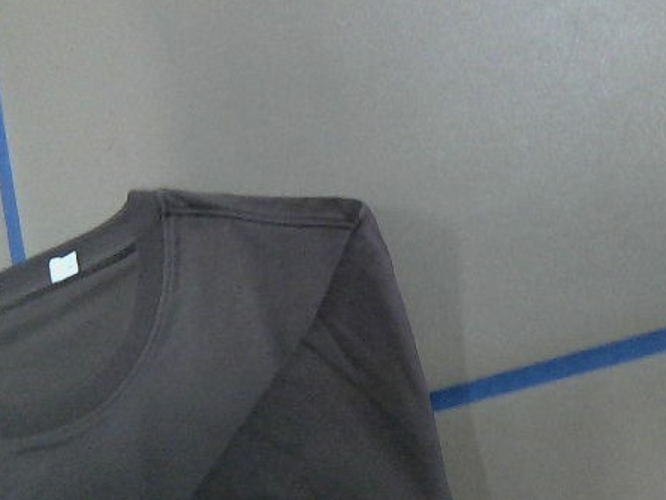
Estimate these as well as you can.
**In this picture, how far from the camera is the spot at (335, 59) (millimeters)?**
374

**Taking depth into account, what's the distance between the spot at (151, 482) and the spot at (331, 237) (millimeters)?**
161

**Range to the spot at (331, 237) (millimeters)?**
353

